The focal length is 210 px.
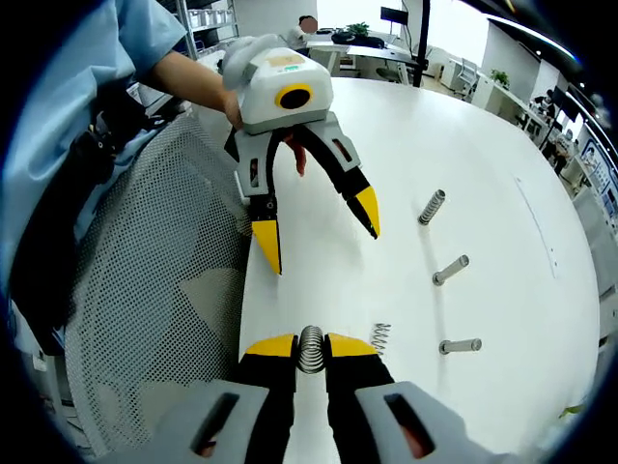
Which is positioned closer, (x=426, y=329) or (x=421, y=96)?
(x=426, y=329)

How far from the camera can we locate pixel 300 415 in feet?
0.48

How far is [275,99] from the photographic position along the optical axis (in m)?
0.12

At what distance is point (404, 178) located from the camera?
0.29m

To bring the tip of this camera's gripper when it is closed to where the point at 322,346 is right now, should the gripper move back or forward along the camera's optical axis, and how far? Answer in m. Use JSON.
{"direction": "back", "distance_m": 0.023}

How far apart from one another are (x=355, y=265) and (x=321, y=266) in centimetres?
3.9

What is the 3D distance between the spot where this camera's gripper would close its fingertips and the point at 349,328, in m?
0.08

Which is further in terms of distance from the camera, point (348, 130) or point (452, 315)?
point (348, 130)

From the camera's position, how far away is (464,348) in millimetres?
130

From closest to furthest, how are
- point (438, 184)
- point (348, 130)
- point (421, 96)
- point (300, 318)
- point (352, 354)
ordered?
point (352, 354)
point (300, 318)
point (438, 184)
point (348, 130)
point (421, 96)

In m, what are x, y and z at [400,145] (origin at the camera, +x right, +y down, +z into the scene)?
(0.165, -0.178, 0.331)

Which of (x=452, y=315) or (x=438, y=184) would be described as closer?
(x=452, y=315)

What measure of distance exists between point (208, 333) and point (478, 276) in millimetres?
345

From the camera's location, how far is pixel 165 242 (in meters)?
0.18

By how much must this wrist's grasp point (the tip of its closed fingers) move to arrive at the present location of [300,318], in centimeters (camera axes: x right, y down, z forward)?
(-1.6, 1.9, 7.1)

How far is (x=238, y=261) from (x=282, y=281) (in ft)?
0.28

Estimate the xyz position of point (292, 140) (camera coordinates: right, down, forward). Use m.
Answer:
(-0.024, -0.114, 0.215)

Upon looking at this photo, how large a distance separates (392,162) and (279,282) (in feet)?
0.85

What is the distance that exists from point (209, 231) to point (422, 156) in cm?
37.4

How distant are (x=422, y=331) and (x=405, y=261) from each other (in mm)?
84

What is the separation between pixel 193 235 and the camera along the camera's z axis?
0.695 feet

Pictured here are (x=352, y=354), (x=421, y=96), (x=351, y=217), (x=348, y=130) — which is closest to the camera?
(x=352, y=354)

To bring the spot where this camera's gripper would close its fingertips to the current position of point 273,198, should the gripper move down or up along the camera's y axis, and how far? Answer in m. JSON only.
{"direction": "up", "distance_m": 0.097}

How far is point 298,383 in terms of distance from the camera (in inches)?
6.45

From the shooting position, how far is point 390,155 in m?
0.32

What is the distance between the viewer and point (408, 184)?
281 mm

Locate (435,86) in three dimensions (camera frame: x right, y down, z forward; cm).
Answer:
(229.7, -287.8, 248.7)
